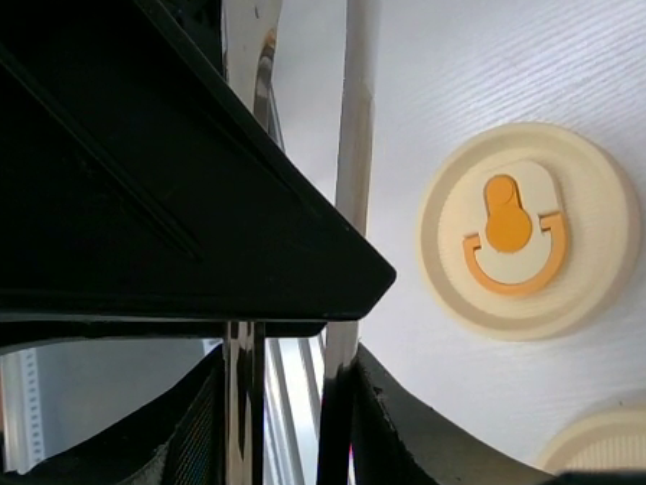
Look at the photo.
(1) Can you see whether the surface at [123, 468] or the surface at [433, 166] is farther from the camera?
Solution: The surface at [433, 166].
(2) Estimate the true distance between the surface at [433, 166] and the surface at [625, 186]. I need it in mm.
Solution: 113 millimetres.
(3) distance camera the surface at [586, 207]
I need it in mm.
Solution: 280 millimetres.
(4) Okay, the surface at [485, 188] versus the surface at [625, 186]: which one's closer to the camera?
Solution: The surface at [625, 186].
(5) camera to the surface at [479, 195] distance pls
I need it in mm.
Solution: 316 millimetres.
